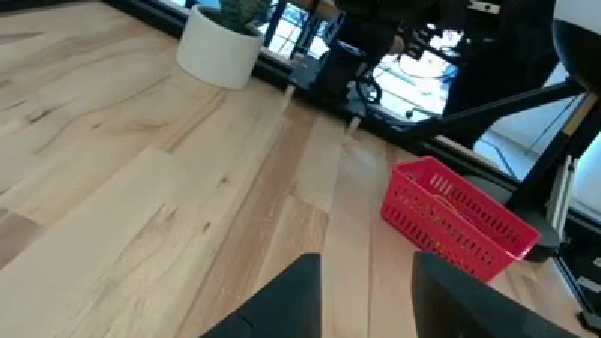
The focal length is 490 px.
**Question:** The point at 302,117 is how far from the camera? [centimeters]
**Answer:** 68.0 cm

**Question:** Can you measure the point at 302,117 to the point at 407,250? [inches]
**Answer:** 10.7 in

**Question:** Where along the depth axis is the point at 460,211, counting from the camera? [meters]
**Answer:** 0.557 m

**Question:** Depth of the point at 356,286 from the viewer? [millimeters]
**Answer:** 392 mm

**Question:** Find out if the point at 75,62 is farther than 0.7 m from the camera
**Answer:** no

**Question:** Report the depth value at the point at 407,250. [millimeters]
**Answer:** 479 mm

